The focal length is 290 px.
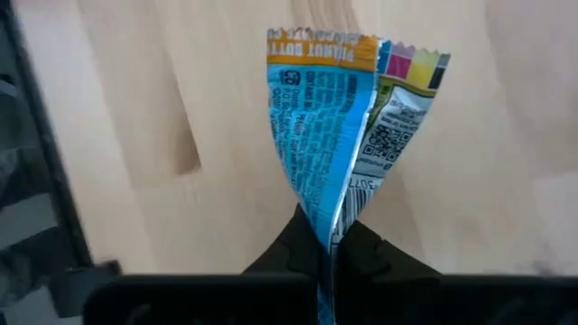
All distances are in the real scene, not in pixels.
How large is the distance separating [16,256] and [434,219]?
255 millimetres

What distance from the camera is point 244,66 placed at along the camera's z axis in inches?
5.75

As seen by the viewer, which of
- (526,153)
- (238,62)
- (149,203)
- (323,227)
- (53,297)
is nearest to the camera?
(323,227)

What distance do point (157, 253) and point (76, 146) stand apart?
84 millimetres

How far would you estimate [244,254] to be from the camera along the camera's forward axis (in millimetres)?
155

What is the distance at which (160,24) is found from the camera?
15.6cm

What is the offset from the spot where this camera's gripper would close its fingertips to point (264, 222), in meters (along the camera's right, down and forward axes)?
(-0.024, 0.011, 0.041)

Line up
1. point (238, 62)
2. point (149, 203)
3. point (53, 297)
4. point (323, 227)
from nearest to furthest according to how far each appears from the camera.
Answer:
point (323, 227) → point (238, 62) → point (149, 203) → point (53, 297)

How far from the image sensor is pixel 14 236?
0.626 ft

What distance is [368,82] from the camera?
0.232 feet

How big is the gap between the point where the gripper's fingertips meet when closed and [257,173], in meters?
0.050

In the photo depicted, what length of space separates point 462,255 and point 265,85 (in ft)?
0.391

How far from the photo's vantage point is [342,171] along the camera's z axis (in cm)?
7.5

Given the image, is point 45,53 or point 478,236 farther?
point 45,53

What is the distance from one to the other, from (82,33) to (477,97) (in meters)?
0.212

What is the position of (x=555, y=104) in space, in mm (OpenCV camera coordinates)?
(105, -24, 114)

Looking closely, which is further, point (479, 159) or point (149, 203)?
point (149, 203)

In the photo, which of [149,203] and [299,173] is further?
[149,203]

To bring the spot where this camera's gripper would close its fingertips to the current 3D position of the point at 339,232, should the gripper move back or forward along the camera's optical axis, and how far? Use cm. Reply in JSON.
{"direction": "back", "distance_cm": 3.1}

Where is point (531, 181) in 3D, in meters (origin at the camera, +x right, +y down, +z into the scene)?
(0.099, 0.007, 0.118)

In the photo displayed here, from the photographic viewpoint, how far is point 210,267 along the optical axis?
161 mm

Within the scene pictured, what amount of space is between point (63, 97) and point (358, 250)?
0.200 meters

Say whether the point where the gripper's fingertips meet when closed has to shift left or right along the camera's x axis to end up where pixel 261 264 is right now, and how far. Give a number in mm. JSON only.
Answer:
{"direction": "left", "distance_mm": 17}

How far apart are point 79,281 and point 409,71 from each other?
22.1 cm

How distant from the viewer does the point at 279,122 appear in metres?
0.079

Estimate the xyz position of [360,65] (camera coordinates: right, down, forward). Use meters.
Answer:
(0.017, -0.024, 0.070)

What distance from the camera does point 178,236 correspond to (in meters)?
0.165
